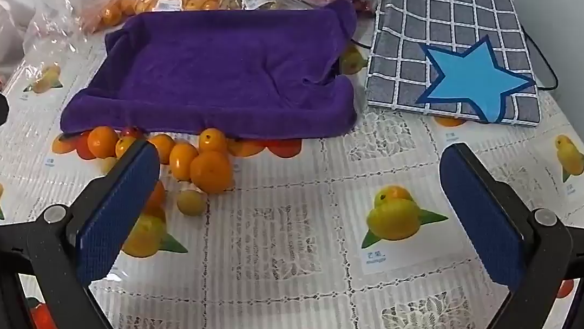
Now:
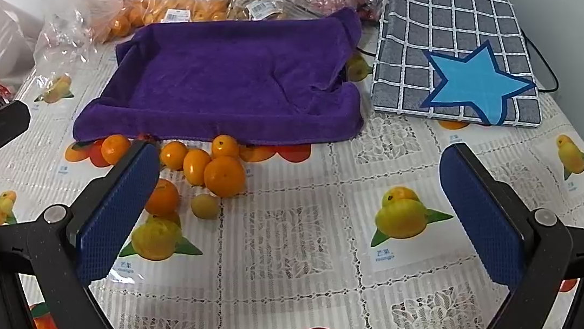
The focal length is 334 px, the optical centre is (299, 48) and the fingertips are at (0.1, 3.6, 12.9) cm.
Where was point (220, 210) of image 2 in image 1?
[207, 206]
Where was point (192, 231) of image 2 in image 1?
[177, 228]
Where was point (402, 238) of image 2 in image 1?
[394, 240]
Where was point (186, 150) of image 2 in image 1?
[173, 143]
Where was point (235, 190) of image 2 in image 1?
[222, 186]
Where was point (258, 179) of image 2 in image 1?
[247, 174]
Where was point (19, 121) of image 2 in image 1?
out of view
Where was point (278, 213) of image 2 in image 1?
[266, 211]
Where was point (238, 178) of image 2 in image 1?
[226, 174]
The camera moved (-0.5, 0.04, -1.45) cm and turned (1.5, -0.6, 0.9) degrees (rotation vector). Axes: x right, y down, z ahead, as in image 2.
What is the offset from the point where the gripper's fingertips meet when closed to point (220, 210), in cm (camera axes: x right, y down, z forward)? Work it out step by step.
Match in image 1: (207, 206)
Lens distortion: too large to triangulate
Depth by eye ≈ 30.8 cm
Right of the camera ≈ -8.1 cm
Down from the camera ≈ 16.6 cm
Offset = (right, down, depth) - fingertips = (-8.1, 16.6, 30.8) - (0.1, 3.6, 12.9) = (-8.2, 13.0, 17.9) cm
Between the fingers? no
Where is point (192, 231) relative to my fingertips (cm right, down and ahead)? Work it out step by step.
Match in image 1: (177, 228)
Lens distortion: too large to triangulate
Depth by eye ≈ 28.4 cm
Right of the camera ≈ -10.7 cm
Down from the camera ≈ 18.3 cm
Offset = (right, down, depth) - fingertips = (-10.7, 18.3, 28.4) - (0.1, 3.6, 12.9) = (-10.8, 14.7, 15.5) cm
Between the fingers? no
